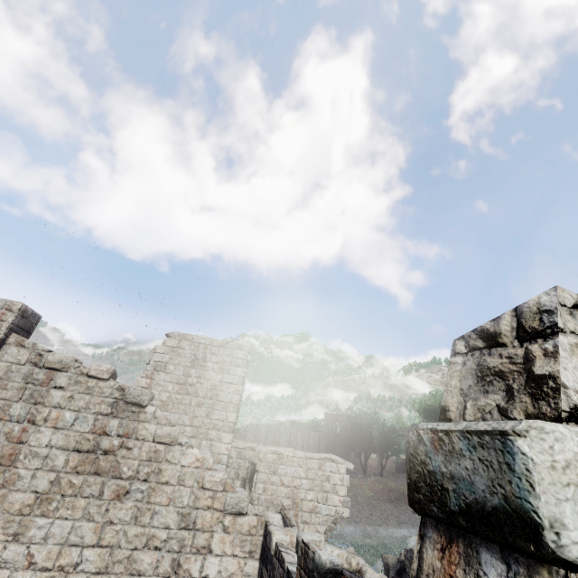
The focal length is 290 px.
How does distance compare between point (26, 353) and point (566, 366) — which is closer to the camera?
point (566, 366)

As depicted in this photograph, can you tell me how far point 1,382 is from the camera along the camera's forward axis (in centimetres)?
796

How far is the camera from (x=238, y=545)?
802 cm

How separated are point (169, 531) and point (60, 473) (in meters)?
3.20

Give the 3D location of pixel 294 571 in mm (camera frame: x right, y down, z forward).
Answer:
(125, 5993, 6137)

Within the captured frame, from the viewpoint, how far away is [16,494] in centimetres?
711

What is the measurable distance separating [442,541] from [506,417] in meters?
0.72

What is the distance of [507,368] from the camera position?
1741mm

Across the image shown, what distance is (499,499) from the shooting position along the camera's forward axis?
4.13 ft

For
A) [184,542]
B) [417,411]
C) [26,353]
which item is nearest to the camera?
[184,542]

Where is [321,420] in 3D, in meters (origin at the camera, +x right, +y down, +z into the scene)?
(8.75, 34.87, 76.69)

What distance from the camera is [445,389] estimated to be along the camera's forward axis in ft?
6.79

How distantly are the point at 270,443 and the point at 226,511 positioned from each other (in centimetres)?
3373

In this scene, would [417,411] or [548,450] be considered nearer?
[548,450]

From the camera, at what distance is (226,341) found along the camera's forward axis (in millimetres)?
14812

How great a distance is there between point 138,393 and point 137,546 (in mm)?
3746

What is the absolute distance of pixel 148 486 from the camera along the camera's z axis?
313 inches

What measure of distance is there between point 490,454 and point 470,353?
2.83ft

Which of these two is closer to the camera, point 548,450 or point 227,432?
point 548,450

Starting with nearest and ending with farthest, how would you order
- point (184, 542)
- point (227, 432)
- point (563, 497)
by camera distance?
1. point (563, 497)
2. point (184, 542)
3. point (227, 432)

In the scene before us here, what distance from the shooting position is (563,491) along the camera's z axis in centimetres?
112

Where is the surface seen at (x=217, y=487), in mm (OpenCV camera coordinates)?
(-2081, 5745, 8375)

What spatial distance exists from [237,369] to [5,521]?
870cm
